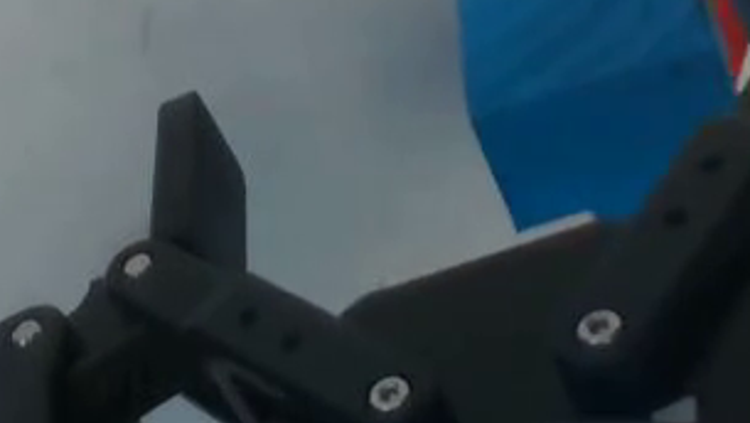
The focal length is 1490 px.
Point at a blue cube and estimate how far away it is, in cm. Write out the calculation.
Position in the image: (596, 67)
Endpoints: (470, 113), (722, 47)
Size in the image = sqrt((722 - 470)^2 + (113 - 47)^2) = 260 px
Real size: about 4.6 cm
Distance from the camera = focal length * real size / size in the image = 1490 * 4.6 / 260 = 26.4 cm
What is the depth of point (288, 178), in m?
0.425
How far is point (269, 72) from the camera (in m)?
0.401
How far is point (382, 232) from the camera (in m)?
0.437
